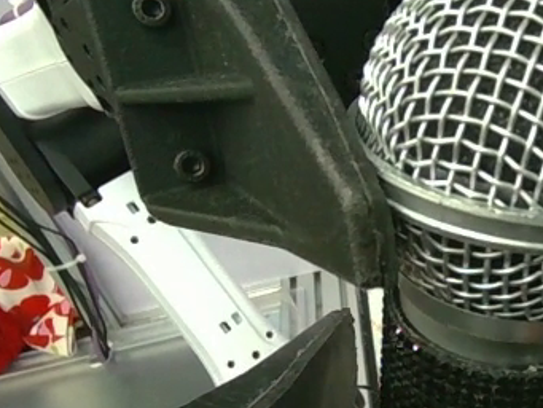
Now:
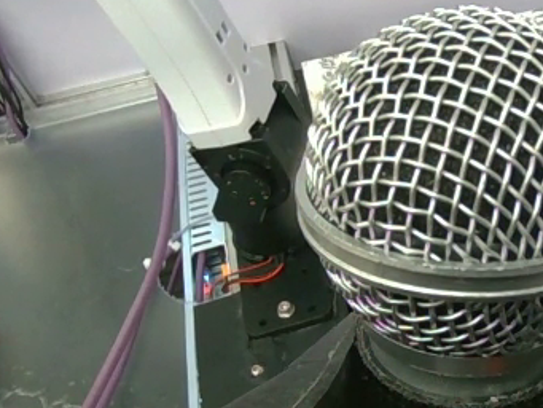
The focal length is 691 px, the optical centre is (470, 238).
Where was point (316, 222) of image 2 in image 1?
moved
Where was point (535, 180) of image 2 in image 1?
moved
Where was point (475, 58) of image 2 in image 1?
moved
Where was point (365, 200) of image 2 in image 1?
moved
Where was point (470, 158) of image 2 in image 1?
moved
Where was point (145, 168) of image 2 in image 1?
hidden
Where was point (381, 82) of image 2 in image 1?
moved
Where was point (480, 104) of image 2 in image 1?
moved
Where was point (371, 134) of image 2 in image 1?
moved
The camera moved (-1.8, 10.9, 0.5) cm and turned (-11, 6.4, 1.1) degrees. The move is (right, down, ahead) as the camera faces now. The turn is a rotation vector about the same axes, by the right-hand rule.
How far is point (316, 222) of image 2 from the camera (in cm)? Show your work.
In image 1: it moved, so can't triangulate
Depth by eye ≈ 9.3 cm
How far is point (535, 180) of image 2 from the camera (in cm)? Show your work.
In image 1: it moved, so can't triangulate
Depth by eye ≈ 8.5 cm
